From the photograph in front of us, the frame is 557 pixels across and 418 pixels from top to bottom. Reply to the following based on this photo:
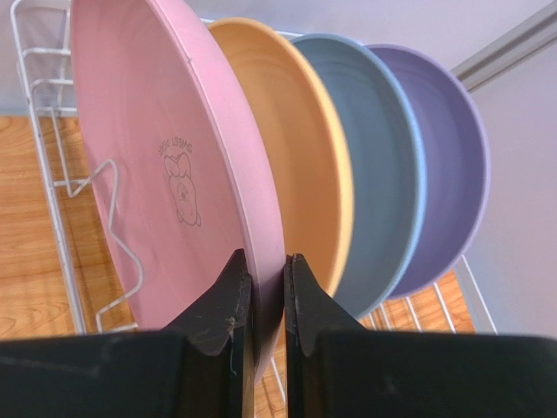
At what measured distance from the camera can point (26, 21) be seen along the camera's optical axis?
0.795 feet

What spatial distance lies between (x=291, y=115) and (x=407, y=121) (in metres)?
0.063

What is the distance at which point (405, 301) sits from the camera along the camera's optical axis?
1.507ft

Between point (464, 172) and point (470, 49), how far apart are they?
273mm

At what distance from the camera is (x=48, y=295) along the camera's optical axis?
27.3 cm

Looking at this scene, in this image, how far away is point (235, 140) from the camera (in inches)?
4.33

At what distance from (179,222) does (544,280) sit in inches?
18.04

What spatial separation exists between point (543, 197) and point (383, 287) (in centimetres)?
33.9

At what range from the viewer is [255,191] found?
113 millimetres

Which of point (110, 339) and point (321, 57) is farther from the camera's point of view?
point (321, 57)

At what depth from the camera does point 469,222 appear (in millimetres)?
274

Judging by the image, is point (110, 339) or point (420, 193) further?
point (420, 193)

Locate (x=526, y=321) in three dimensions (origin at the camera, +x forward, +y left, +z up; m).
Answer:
(0.495, -0.295, -0.134)

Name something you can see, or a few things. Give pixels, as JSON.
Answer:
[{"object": "white wire dish rack", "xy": [46, 166]}]

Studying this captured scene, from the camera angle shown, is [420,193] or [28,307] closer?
[420,193]

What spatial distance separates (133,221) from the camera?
233 millimetres

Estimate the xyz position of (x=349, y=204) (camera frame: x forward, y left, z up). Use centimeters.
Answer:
(18.4, -3.1, 0.2)

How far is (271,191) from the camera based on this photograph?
11.6 centimetres
